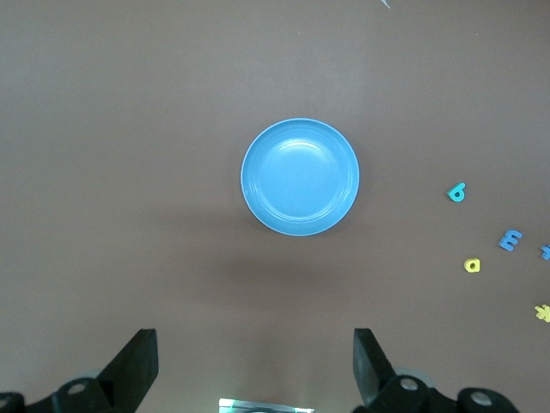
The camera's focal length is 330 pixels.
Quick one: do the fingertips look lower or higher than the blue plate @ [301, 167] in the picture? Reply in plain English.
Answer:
In the picture, the fingertips appear lower than the blue plate @ [301, 167].
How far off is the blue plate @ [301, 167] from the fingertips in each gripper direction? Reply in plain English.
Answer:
The arm brings its fingertips to the blue plate @ [301, 167] by translating the gripper 5.0 centimetres to the right, 9.9 centimetres up and 41.5 centimetres forward.
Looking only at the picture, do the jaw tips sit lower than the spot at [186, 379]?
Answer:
No.
